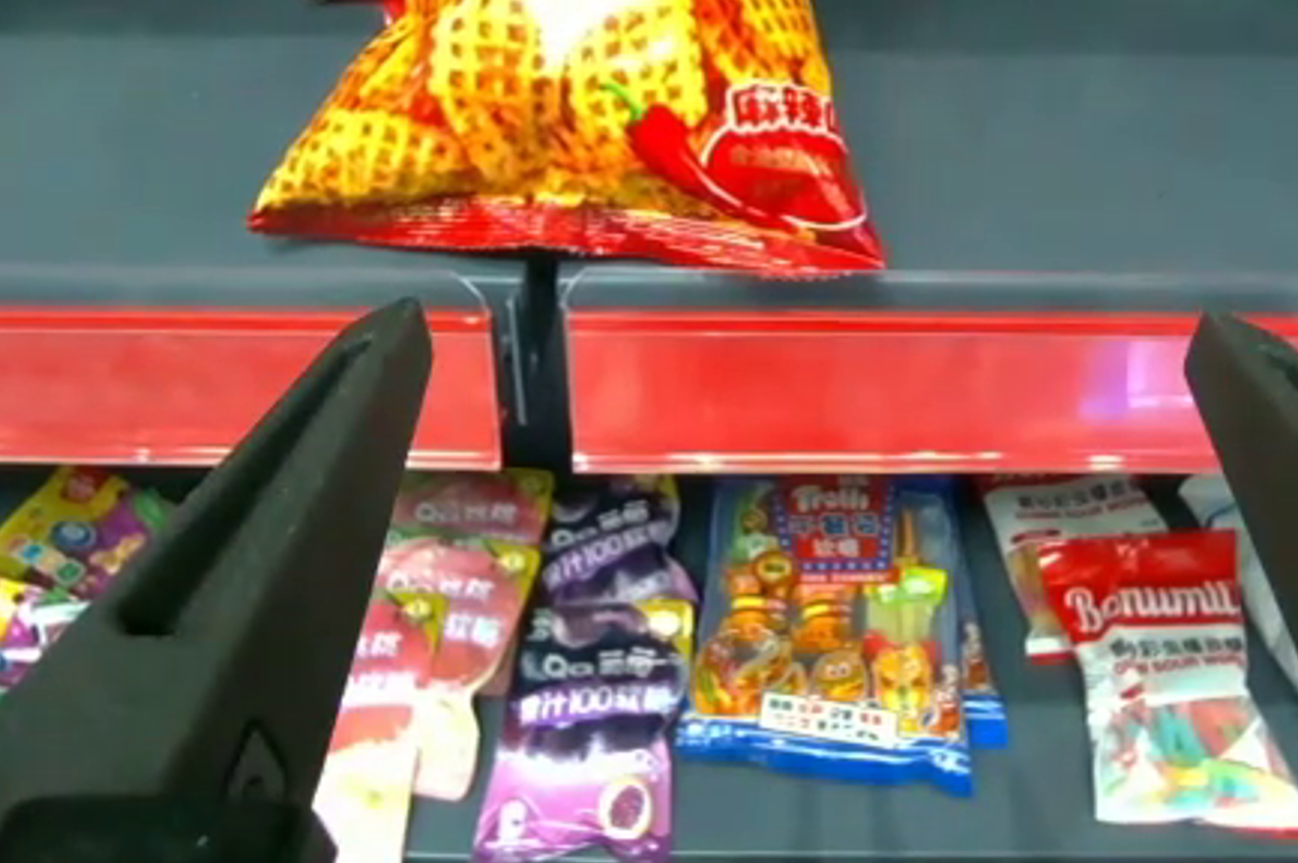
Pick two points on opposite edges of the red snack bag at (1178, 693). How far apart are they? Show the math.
True span ≈ 17.5 cm
Edge pixels: (1143, 536), (1208, 823)
Apparent span = √((1208 - 1143)² + (823 - 536)²) = 294 px
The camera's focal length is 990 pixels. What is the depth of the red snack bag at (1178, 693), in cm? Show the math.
Depth = focal length · true span / apparent span = 990 · 17.5 / 294 = 58.9 cm
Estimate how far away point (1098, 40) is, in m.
0.334
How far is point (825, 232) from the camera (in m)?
0.221
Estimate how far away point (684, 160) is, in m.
0.211
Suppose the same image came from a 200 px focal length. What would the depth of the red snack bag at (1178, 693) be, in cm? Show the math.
Depth = focal length · true span / apparent span = 200 · 17.5 / 294 = 11.9 cm
